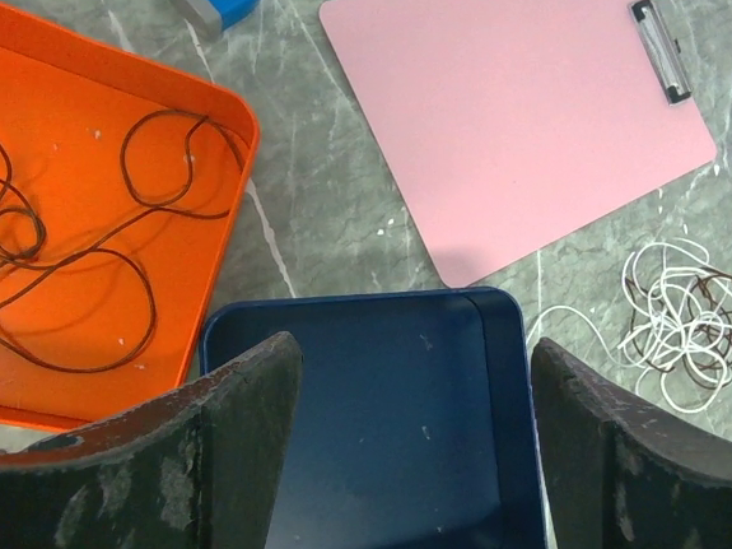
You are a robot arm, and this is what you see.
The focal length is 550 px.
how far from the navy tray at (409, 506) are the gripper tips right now 9.6 inches
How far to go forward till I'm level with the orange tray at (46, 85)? 7.5 inches
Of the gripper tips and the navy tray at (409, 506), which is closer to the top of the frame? the gripper tips
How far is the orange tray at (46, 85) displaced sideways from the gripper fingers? 8.4 inches left
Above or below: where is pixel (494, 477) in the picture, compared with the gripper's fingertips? below
